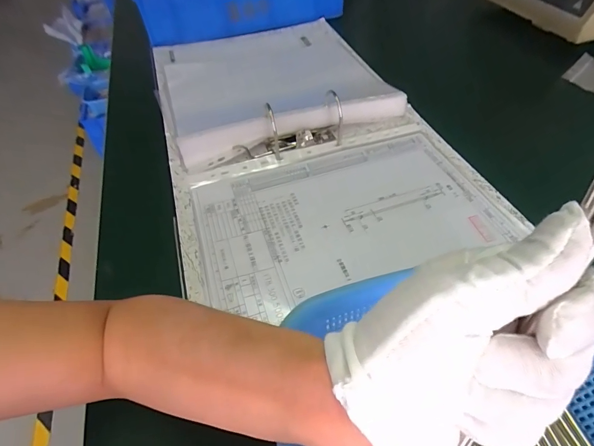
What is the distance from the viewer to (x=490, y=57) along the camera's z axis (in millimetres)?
958

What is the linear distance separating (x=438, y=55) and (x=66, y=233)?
4.302 feet

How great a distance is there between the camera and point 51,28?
5.517 ft

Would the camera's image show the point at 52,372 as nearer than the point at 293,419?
No

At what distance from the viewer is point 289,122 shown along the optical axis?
46.0 cm

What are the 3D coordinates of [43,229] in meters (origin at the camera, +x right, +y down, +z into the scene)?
(-0.920, 0.024, 1.329)

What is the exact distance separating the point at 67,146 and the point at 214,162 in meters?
1.433

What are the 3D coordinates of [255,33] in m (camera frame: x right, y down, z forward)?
(-0.077, -0.349, 0.672)

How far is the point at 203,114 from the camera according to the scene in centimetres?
54.8

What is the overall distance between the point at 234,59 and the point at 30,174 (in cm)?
137.8

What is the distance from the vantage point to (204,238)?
1.238 ft

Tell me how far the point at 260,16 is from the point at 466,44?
1.907 feet

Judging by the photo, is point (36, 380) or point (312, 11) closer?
point (36, 380)

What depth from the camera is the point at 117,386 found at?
23.8 cm

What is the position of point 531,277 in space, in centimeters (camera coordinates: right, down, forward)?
(7.6, 1.8, 12.0)

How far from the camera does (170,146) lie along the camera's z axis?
1.606 feet

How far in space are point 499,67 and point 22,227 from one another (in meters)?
1.636

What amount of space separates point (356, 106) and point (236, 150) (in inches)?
6.52

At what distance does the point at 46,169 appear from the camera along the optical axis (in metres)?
1.537

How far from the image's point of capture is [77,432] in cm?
94.4

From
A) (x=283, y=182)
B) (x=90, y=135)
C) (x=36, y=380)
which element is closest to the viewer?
(x=36, y=380)

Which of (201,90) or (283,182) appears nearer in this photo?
(283,182)

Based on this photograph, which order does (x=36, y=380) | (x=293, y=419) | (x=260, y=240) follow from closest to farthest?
(x=293, y=419)
(x=36, y=380)
(x=260, y=240)
